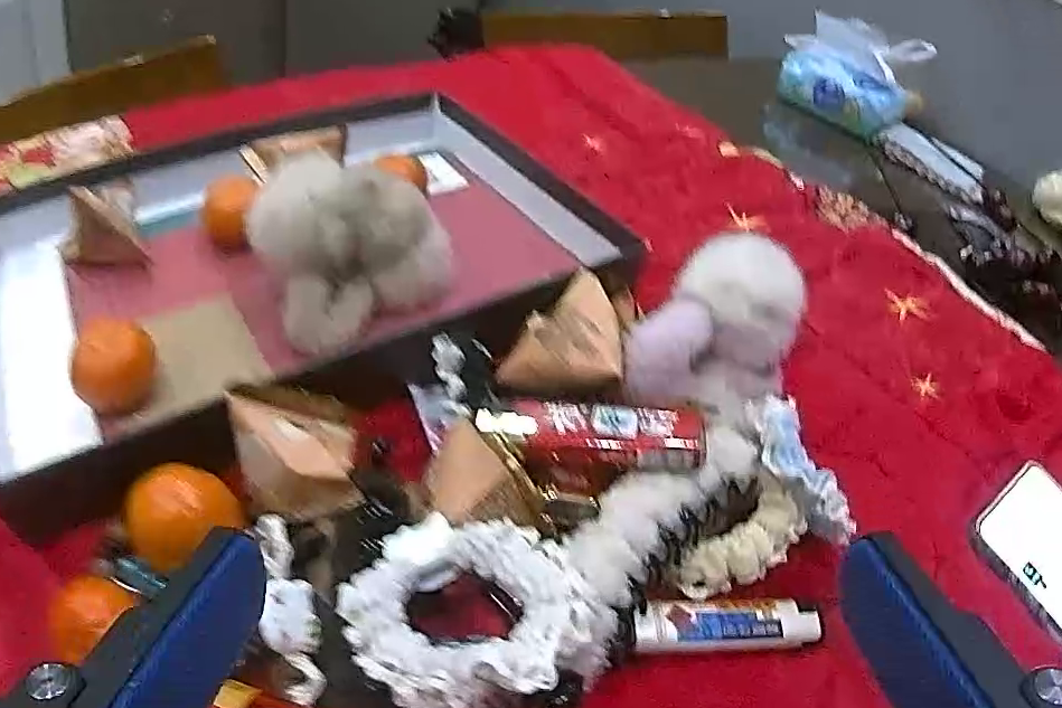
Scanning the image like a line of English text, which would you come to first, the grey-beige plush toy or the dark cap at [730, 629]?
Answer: the grey-beige plush toy
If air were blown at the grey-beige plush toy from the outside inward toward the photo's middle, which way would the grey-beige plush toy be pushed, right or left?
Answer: right
